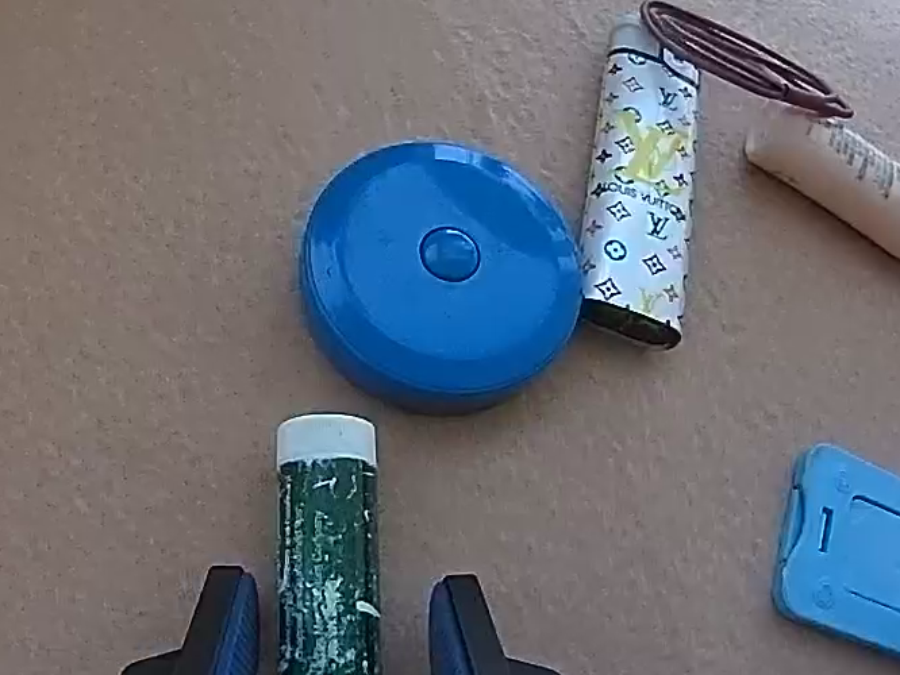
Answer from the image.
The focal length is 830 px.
### In a 1x2 grid whose cells are indexed by decreasing x, which cell contains the patterned lighter, column 0 or column 1? Format: JSON
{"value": "column 0"}

### Suppose a toy car drives from the patterned lighter straight to the photo's right side. Does it have to cross the middle of the photo? Format: JSON
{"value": "no"}

